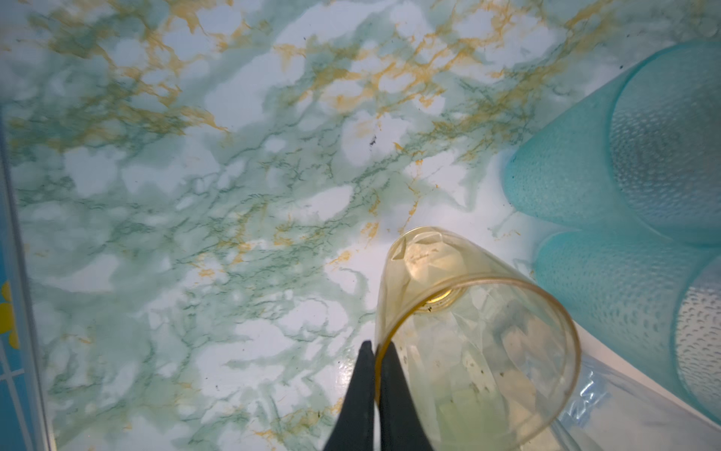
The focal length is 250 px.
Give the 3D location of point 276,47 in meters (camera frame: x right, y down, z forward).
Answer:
(-0.087, -0.131, 0.219)

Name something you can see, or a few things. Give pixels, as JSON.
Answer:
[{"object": "short orange glass", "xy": [468, 332]}]

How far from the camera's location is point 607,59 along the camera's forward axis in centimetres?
21.6

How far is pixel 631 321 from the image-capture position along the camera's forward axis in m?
0.121

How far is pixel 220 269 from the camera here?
0.221 m

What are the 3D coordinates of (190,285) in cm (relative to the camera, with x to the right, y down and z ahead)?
(-16.4, 6.2, 22.1)

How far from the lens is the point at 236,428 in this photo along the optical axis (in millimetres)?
222

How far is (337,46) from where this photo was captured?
0.716 feet

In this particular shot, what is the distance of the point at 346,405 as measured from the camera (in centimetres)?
6.5

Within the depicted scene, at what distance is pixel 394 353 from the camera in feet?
0.278

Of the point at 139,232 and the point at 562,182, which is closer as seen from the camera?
the point at 562,182

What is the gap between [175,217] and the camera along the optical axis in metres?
0.221

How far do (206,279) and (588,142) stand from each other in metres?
0.280

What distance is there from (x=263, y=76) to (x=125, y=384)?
11.05 inches

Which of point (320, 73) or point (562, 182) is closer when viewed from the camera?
point (562, 182)

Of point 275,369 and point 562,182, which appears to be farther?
point 275,369

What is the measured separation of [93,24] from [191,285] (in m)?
0.228

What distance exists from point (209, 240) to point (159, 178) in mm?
67
